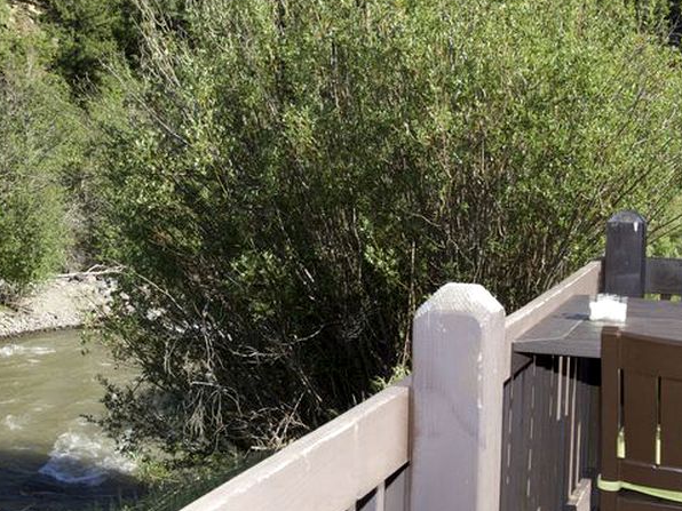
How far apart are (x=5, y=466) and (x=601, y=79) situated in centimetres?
966

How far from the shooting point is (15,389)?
18.3m

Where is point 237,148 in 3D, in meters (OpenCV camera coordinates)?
(-0.86, -0.89, 9.30)

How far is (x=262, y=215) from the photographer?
9274 mm

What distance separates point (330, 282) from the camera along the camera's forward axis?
359 inches

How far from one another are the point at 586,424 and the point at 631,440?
2.00 meters

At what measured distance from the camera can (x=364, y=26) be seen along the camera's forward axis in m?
8.47

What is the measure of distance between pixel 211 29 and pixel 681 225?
4445 millimetres

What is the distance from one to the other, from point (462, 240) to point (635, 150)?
1.48m

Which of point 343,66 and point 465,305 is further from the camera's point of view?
point 343,66

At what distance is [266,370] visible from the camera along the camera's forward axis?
9.63 metres

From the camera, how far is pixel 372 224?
859 cm

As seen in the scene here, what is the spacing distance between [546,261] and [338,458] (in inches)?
276

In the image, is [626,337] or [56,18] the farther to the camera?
[56,18]

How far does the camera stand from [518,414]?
3124 millimetres

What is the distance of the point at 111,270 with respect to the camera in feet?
35.8

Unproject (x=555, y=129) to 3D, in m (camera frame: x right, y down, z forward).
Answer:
(1.55, -0.90, 7.98)

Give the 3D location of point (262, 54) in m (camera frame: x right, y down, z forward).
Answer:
(-0.65, -1.67, 9.35)

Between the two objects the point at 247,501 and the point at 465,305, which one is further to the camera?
the point at 465,305

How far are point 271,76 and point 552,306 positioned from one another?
19.7 feet

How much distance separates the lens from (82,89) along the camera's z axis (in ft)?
124

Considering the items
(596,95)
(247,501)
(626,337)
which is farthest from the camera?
(596,95)

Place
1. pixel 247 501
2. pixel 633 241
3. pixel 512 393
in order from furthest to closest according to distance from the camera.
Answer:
pixel 633 241, pixel 512 393, pixel 247 501
